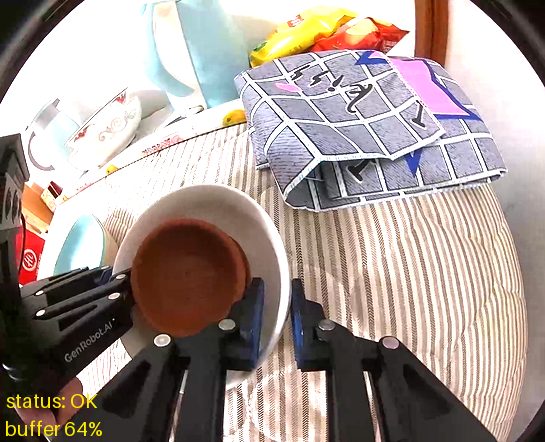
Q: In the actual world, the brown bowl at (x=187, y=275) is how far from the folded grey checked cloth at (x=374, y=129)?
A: 7.5 in.
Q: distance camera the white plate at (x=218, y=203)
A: 4.9 in.
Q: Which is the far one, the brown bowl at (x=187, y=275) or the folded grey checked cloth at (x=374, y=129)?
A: The folded grey checked cloth.
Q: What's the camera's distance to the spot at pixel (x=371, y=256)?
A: 5.7 in.
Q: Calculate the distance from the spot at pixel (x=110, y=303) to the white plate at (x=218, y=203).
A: 3.4 in.
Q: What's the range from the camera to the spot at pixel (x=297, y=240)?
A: 6.4 in.
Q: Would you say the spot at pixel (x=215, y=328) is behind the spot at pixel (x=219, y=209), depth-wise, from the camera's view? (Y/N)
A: N.
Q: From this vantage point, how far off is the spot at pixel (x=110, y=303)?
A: 2.9 in.
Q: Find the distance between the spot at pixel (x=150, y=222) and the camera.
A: 5.0 in.
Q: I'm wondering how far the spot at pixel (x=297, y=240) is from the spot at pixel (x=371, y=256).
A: 2.3 in.
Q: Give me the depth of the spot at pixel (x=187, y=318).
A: 4.3 in.
